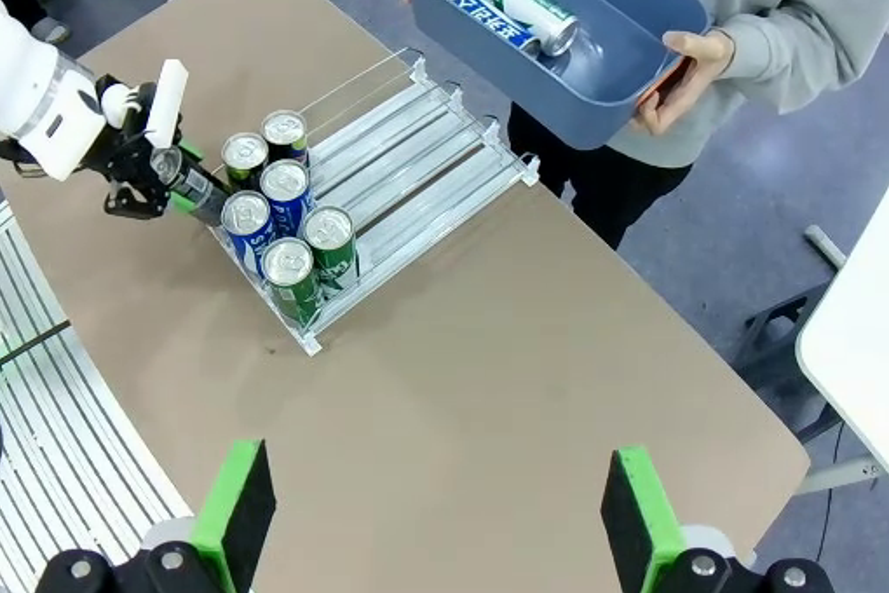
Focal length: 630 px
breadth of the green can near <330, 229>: 4.4 cm
